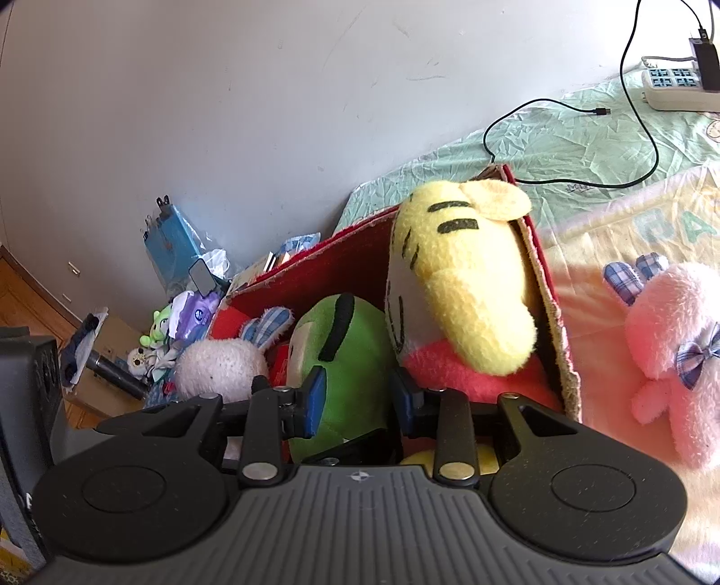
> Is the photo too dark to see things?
No, it's lit well enough to see the objects clearly.
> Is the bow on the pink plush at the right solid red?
No, it's a dark plaid.
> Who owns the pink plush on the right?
The photo can't tell.
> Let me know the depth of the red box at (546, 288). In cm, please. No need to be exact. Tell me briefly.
12cm or so.
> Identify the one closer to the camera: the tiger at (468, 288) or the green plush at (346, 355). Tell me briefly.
the tiger
